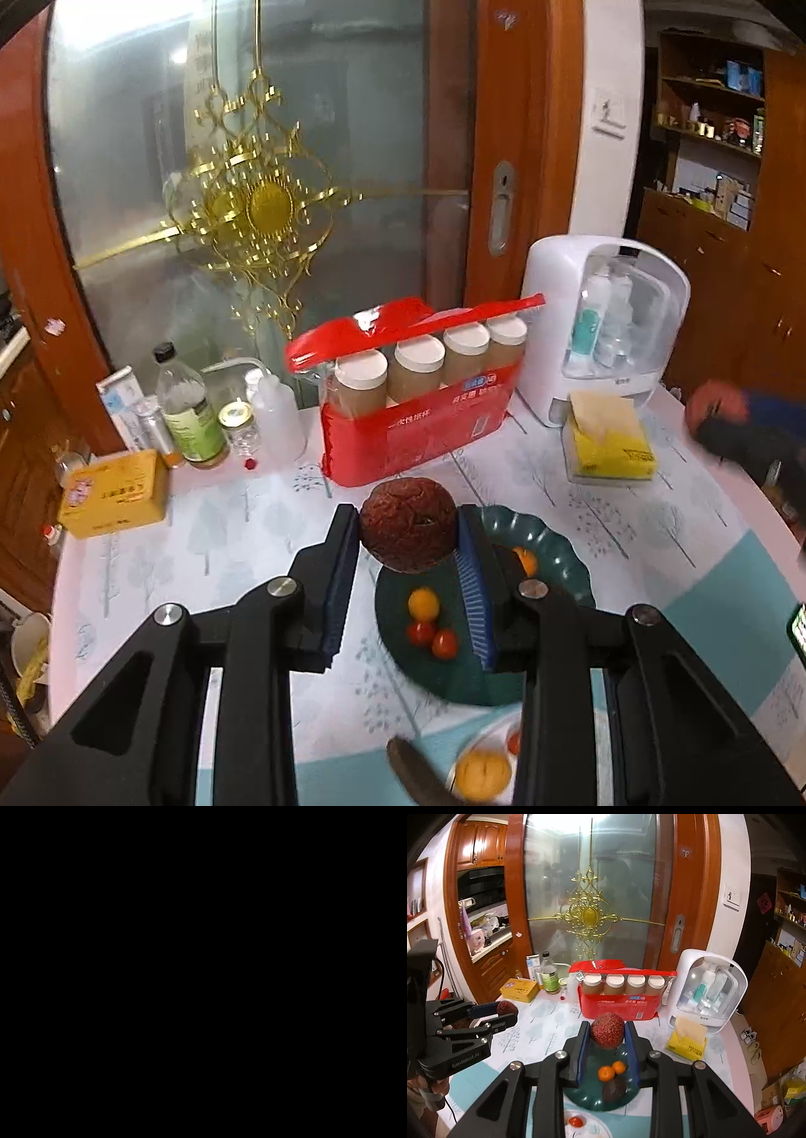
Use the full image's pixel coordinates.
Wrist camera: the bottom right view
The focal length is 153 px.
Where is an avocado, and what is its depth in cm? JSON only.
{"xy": [614, 1089], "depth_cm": 30.9}
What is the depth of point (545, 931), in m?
0.62
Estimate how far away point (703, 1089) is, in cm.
4.6
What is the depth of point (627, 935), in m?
0.59
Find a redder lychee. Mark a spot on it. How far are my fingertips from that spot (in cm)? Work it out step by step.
Where the fingertips would meet: at (608, 1027), depth ≈ 12.9 cm
Redder lychee: at (608, 1030), depth ≈ 12.0 cm
Forward = object depth - fingertip depth = 12.0 - 12.9 = -0.9 cm
Right of the fingertips ≈ 0.0 cm
Down from the fingertips ≈ 0.0 cm
Total distance = sqrt(forward^2 + right^2 + down^2) = sqrt((-0.9)^2 + 0.0^2 + 0.0^2) = 0.9 cm
